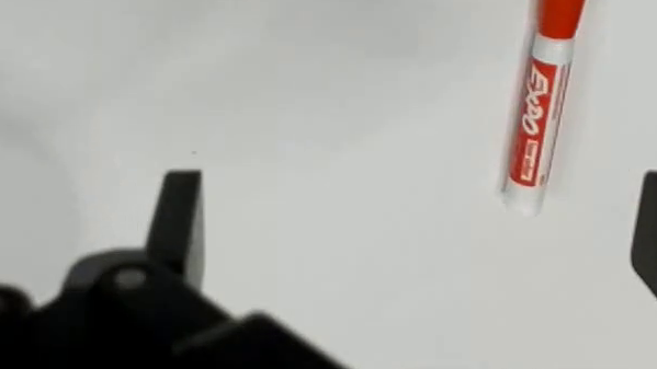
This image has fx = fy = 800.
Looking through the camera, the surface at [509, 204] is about 394 mm away.
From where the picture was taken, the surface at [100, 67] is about 364 mm away.
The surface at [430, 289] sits 445 mm from the camera.
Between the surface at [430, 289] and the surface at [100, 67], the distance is 210 mm.
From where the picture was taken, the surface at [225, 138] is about 388 mm away.
